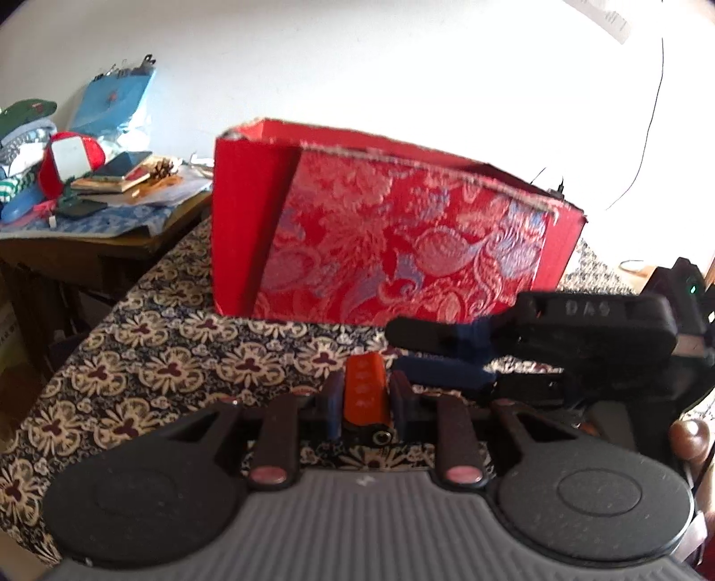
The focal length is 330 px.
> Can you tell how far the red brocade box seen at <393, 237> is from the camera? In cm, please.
21.5
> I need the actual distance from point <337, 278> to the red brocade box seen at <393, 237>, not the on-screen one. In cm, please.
4.7
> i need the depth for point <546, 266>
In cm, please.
25.5
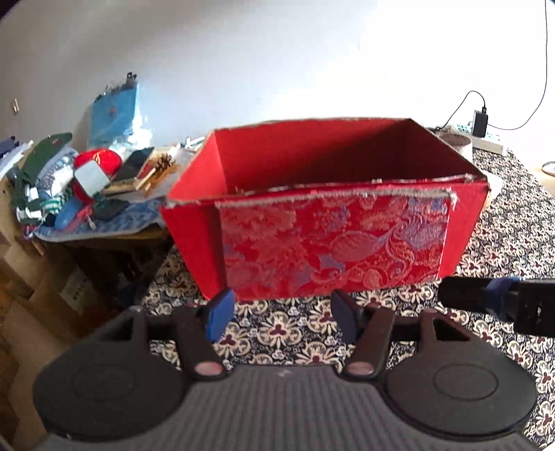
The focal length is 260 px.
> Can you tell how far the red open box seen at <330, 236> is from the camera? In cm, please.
20.6
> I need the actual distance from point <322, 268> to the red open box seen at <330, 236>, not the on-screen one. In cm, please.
4.0
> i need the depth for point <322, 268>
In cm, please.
23.2
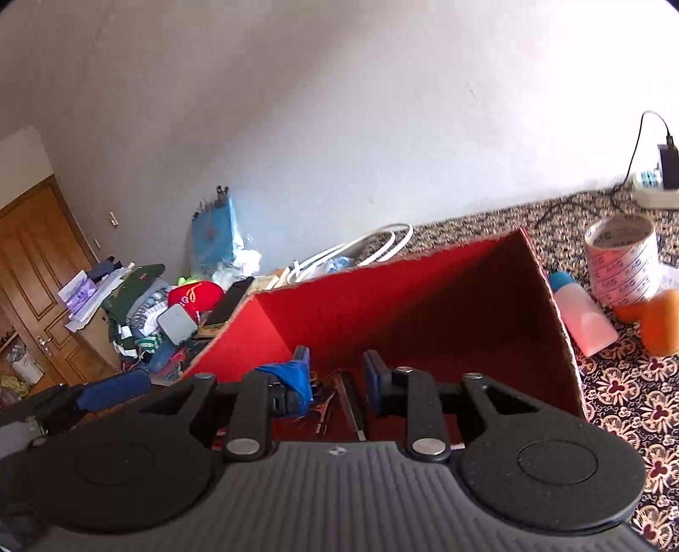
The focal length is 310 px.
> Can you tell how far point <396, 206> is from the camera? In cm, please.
67.2
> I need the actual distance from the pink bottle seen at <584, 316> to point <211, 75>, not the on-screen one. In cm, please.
91.4
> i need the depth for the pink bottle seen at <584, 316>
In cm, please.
23.4
